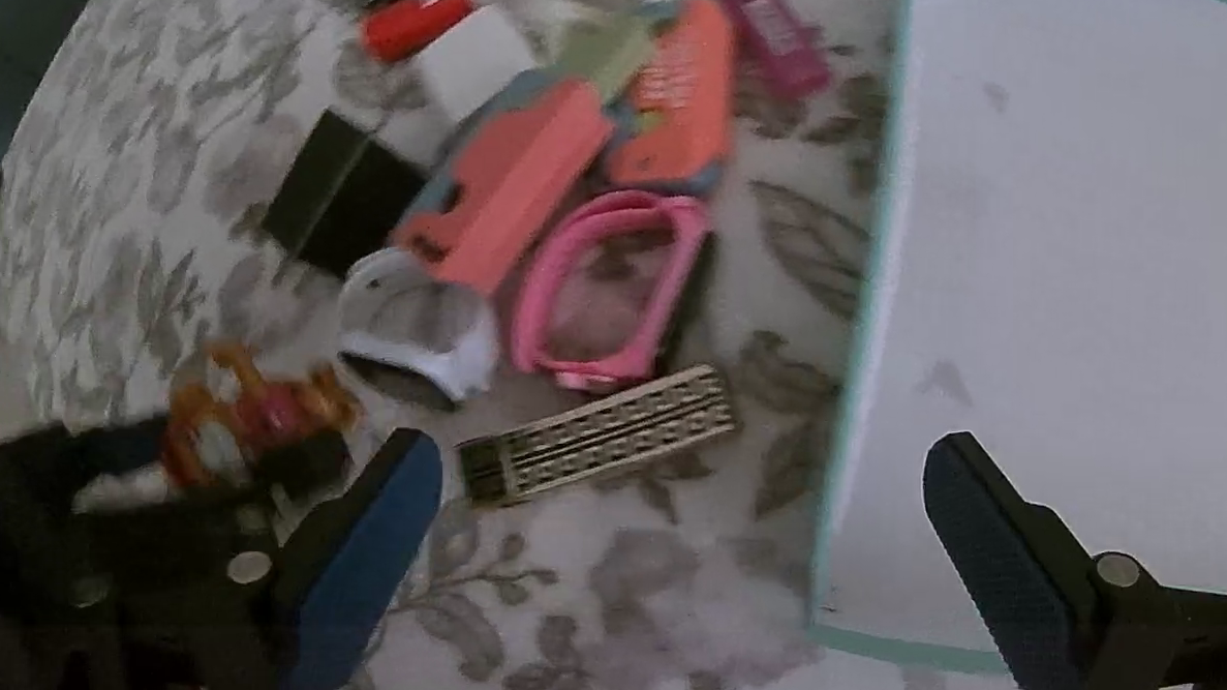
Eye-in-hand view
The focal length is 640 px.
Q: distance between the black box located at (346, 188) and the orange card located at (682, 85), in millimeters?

115 mm.

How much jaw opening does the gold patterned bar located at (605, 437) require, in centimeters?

2.0 cm.

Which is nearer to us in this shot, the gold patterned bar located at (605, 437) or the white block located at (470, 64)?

The gold patterned bar.

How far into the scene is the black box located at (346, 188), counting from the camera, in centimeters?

19.1 cm.

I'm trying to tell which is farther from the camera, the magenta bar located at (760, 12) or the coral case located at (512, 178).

The magenta bar.

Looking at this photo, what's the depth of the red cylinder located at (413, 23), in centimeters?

23.6 cm.

